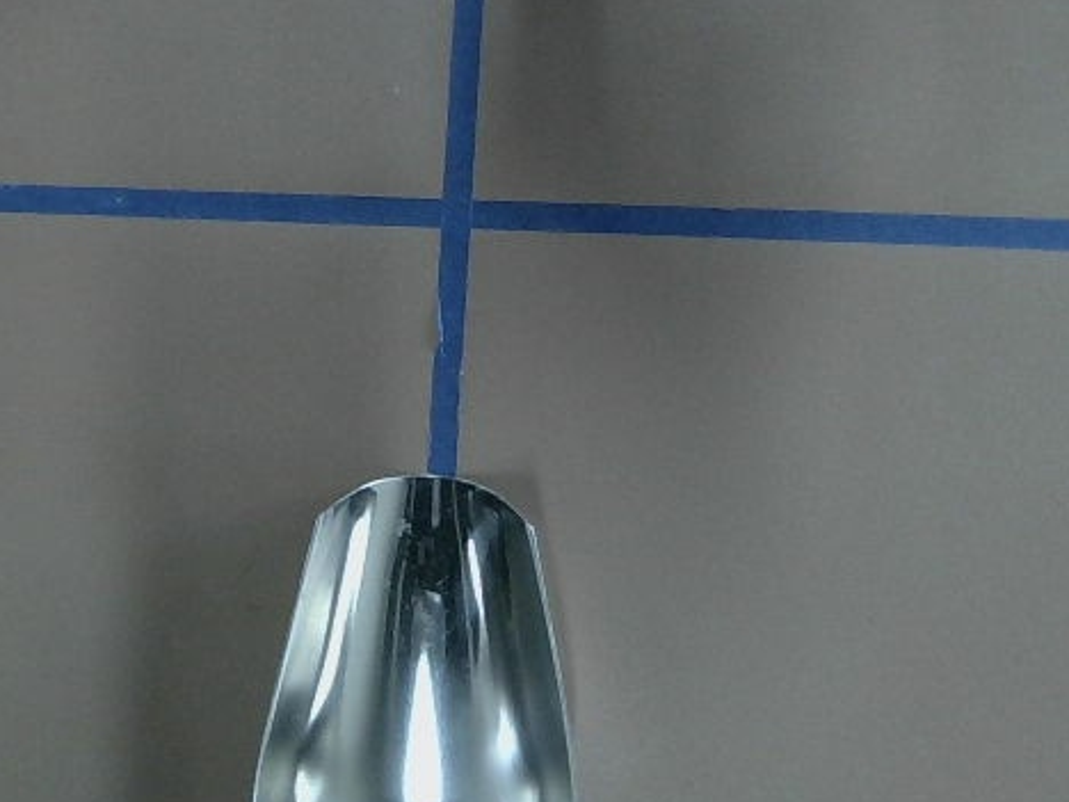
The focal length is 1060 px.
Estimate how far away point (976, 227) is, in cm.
34.6
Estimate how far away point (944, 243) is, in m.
0.347
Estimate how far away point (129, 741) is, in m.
0.370
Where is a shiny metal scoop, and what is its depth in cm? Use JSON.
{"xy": [412, 794], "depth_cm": 33.3}
